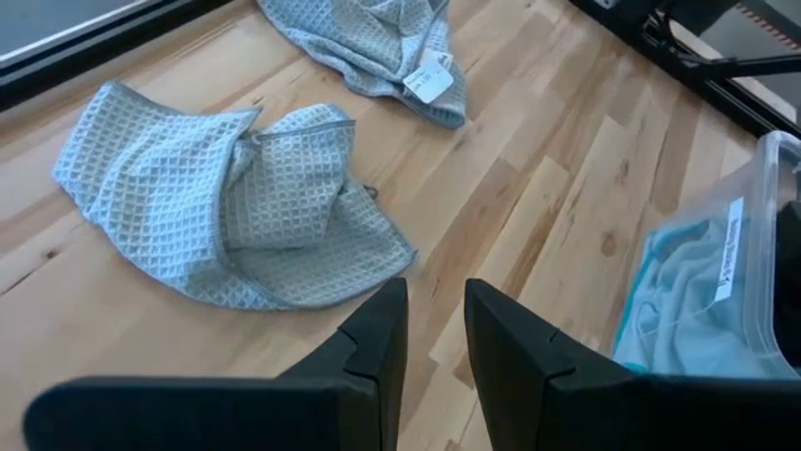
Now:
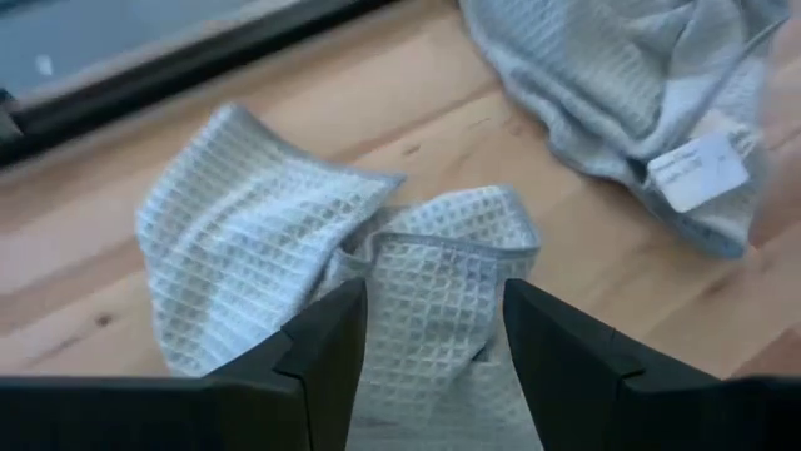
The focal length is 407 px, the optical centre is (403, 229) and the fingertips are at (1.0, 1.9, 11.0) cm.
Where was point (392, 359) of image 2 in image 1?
[292, 202]
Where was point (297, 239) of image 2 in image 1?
[203, 150]
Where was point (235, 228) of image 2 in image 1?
[152, 156]
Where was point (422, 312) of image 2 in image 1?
[301, 170]
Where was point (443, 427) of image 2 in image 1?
[333, 238]
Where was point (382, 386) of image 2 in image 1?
[291, 220]
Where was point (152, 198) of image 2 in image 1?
[66, 155]
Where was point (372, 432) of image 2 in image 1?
[290, 255]
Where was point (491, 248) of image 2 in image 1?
[328, 123]
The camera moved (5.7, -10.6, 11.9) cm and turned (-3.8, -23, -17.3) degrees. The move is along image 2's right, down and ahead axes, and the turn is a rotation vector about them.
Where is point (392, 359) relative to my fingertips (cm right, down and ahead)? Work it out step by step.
In image 1: (292, 202)
Lens distortion: small
Corrected for the turn = (292, 202) rotated by (3.8, 23, 17.3) degrees = (473, 169)
Disparity in y = 169 - 359 = -190 px
Pixels from centre = 169 - 229 = -60 px
Depth = (focal length * move down - pixels from centre * move ahead) / disparity = (407 * (-10.6) - (-60) * 11.9) / (-190) = (-4314.2 - (-714)) / (-190) = -3600.2 / (-190) = 18.9 cm
Right of the camera = (x - centre x) * depth / focal length = (392 - 403) * 18.9 / 407 = -0.5 cm
Down from the camera = (y - centre y) * depth / focal length = (359 - 229) * 18.9 / 407 = 6.0 cm
From the fingertips = (right, down, depth) - fingertips = (-0.5, 6.0, 18.9) - (1.0, 1.9, 11.0) = (-1.5, 4.1, 7.9) cm
Between the fingers? no
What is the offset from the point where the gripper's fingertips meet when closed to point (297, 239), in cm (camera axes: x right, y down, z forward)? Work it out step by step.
In image 1: (203, 150)
Lens distortion: small
Corrected for the turn = (203, 150) rotated by (3.8, 23, 17.3) degrees = (409, 102)
Disparity in y = 102 - 239 = -137 px
Pixels from centre = 102 - 229 = -127 px
Depth = (focal length * move down - pixels from centre * move ahead) / disparity = (407 * (-10.6) - (-127) * 11.9) / (-137) = (-4314.2 - (-1511.3)) / (-137) = -2802.9 / (-137) = 20.5 cm
Right of the camera = (x - centre x) * depth / focal length = (297 - 403) * 20.5 / 407 = -5.3 cm
Down from the camera = (y - centre y) * depth / focal length = (239 - 229) * 20.5 / 407 = 0.5 cm
From the fingertips = (right, down, depth) - fingertips = (-5.3, 0.5, 20.5) - (1.0, 1.9, 11.0) = (-6.3, -1.4, 9.5) cm
Between the fingers? no
